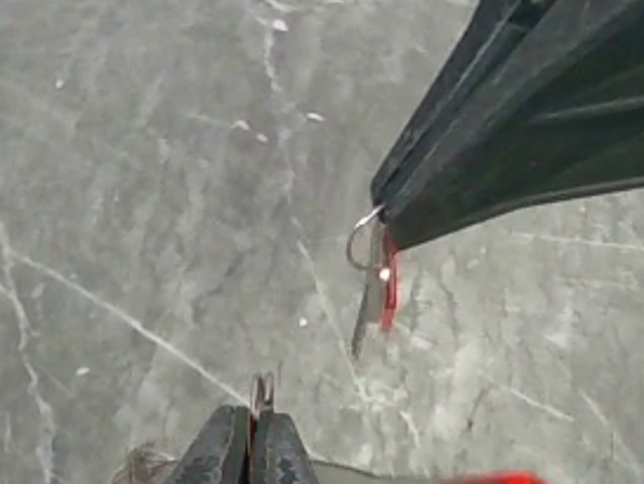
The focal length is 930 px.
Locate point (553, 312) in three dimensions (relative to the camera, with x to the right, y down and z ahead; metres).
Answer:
(0.109, 0.034, 0.438)

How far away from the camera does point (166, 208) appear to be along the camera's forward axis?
0.49m

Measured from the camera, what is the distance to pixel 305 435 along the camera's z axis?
410mm

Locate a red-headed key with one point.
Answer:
(371, 291)

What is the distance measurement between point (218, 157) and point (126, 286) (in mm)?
91

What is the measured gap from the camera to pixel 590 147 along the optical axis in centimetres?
19.3

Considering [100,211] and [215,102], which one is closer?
[100,211]

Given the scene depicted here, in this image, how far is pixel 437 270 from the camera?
455 millimetres

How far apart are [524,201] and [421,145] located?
0.03 meters

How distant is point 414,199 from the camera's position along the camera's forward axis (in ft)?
0.61

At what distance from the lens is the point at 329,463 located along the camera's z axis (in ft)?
1.27

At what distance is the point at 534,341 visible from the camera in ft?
1.41

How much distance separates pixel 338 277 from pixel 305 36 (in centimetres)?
16.8

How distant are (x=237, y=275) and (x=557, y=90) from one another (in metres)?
0.30

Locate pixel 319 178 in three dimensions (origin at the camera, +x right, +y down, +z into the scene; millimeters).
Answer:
(-2, -33, 492)

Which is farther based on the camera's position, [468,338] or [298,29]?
[298,29]

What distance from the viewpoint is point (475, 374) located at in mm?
423
